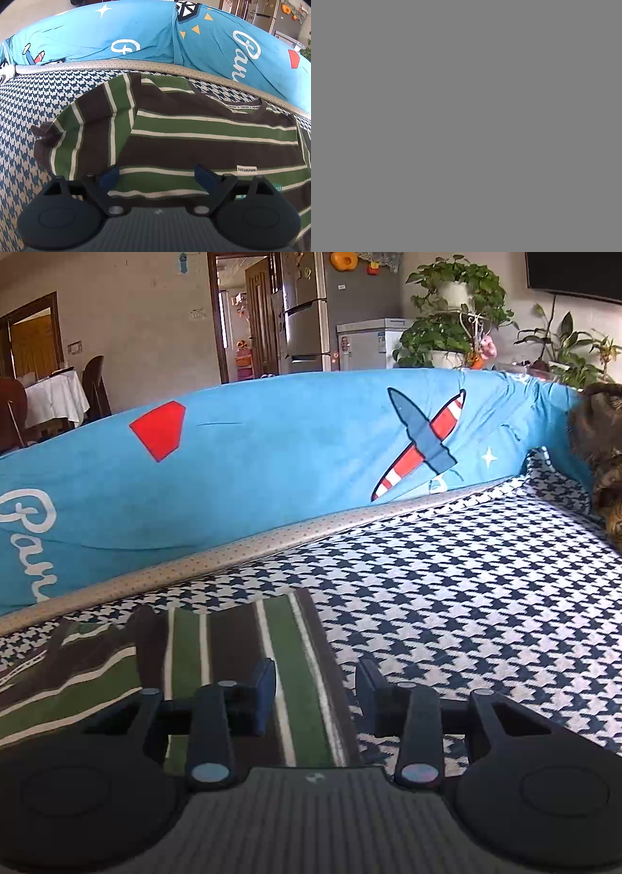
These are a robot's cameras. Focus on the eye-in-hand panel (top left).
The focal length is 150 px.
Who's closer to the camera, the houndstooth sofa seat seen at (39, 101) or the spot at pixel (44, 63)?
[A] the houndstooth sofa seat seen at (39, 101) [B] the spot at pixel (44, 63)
[A]
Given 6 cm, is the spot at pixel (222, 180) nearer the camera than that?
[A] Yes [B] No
[B]
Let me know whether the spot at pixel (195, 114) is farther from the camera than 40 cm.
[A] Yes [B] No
[B]
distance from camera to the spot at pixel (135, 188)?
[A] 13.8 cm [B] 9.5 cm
[A]
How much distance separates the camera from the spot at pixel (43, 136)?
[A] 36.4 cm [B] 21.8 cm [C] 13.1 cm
[C]
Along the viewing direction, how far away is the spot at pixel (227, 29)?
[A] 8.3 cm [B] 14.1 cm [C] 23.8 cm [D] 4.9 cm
[C]
